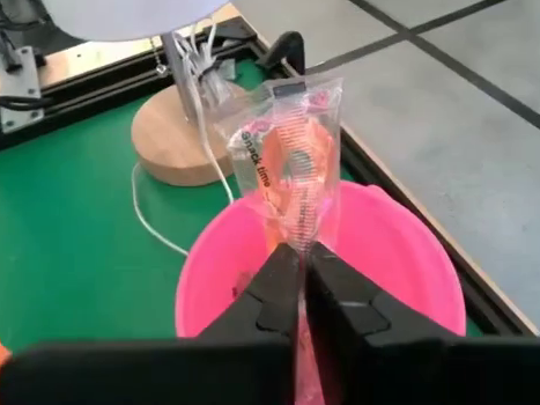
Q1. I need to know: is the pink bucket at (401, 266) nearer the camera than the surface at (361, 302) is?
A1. No

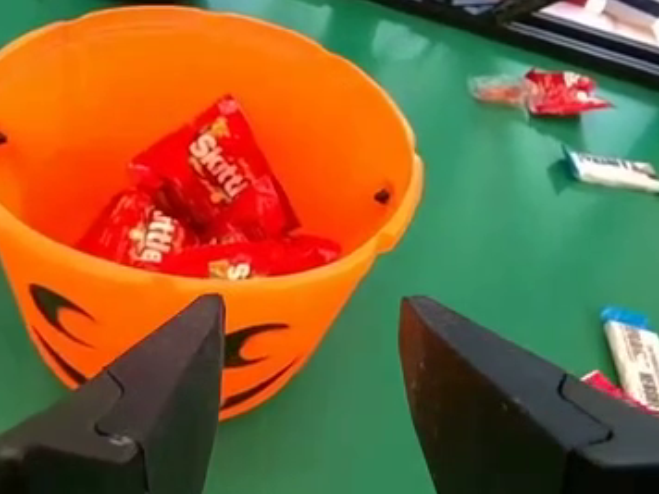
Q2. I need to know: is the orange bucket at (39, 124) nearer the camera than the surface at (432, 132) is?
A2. Yes

